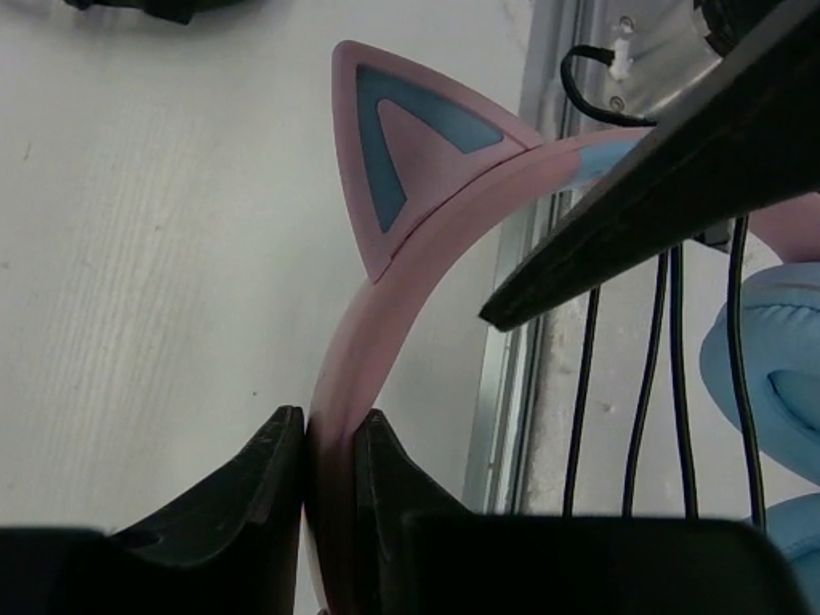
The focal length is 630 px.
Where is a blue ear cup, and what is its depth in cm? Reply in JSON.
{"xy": [799, 306], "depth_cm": 16.9}
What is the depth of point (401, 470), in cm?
10.3
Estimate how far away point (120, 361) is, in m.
0.326
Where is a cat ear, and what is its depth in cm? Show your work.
Pixel: (415, 133)
Edges: (334, 61), (447, 198)
Apparent size = sqrt((447 - 334)^2 + (198 - 61)^2) = 178 px
Real size ≈ 3.9 cm
Distance from the camera = focal length * real size / apparent size = 630 * 3.9 / 178 = 13.8 cm
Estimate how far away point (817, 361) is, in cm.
16.7
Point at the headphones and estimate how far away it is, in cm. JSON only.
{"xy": [439, 162], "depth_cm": 14.0}
